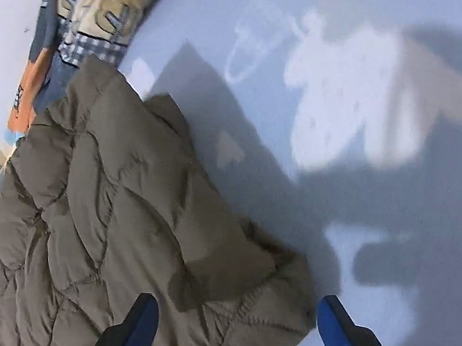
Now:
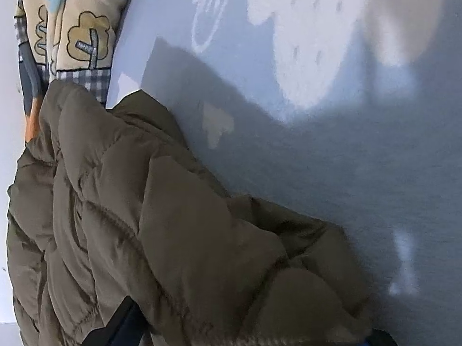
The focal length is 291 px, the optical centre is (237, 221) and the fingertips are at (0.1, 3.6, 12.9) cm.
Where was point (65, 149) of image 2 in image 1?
[103, 133]
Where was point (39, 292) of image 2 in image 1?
[30, 246]
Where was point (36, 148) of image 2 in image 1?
[58, 113]
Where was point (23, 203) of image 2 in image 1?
[31, 159]
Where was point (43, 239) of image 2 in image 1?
[45, 198]
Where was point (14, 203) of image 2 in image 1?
[21, 156]
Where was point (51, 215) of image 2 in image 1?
[66, 182]
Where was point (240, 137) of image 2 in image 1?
[246, 170]
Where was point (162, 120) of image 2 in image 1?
[181, 129]
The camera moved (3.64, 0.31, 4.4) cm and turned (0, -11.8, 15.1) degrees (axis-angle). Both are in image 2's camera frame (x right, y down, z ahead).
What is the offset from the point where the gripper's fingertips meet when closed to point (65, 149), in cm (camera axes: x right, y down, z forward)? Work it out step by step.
Same point in image 1: (103, 133)
Lens distortion: too large to triangulate
Depth ≈ 14.2 cm
Right of the camera ≈ -9.9 cm
Down from the camera ≈ -4.2 cm
From the fingertips = (right, down, depth) − fingertips = (-9.9, -4.2, 14.2) − (0.1, 3.6, 12.9) = (-10.0, -7.8, 1.3) cm
Would the fingertips close on that exact spot? no
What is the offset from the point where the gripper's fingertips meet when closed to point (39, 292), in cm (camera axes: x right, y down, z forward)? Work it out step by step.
Same point in image 1: (30, 246)
Lens distortion: significant, but it mostly cancels in the depth
Corrected for the turn = (30, 246) rotated by (0, 11.8, -15.1) degrees = (121, 283)
Shift in x = 121 − 39 = 82 px
Pixels from centre = 121 − 237 = -116 px
Depth = (focal length × move right − pixels from centre × move ahead) ÷ shift = (291 × 3.64 − (-116) × 4.4) ÷ 82 = (1059.24 − (-510.4)) ÷ 82 = 1569.64 ÷ 82 = 19.1 cm
Right of the camera ≈ -16.0 cm
Down from the camera ≈ 5.8 cm
From the fingertips = (right, down, depth) − fingertips = (-16.0, 5.8, 19.1) − (0.1, 3.6, 12.9) = (-16.1, 2.2, 6.2) cm
Would the fingertips close on that exact spot? no
